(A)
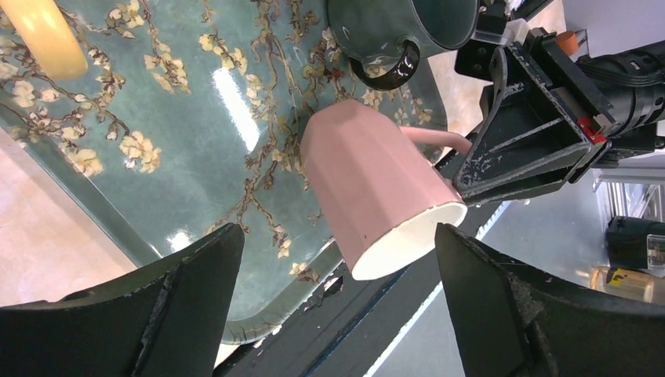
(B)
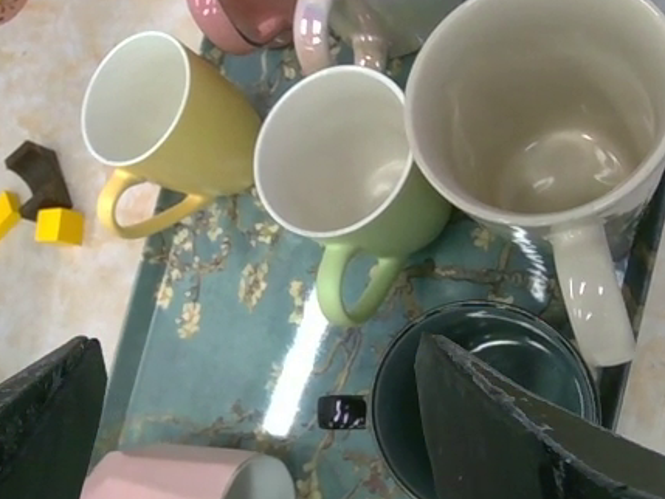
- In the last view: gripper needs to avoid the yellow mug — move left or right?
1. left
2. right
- 2. right
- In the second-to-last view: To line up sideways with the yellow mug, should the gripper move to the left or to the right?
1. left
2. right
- 1. left
